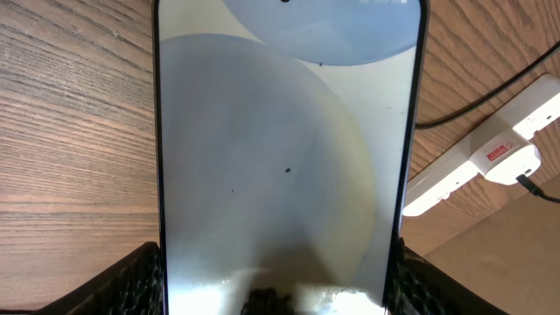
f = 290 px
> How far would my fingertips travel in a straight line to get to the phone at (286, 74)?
5.9 cm.
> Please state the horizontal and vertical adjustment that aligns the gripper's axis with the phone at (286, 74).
0.2 cm to the right / 5.9 cm up.
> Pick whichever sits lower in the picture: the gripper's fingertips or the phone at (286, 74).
The gripper's fingertips.
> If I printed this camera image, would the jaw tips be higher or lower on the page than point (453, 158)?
Lower.
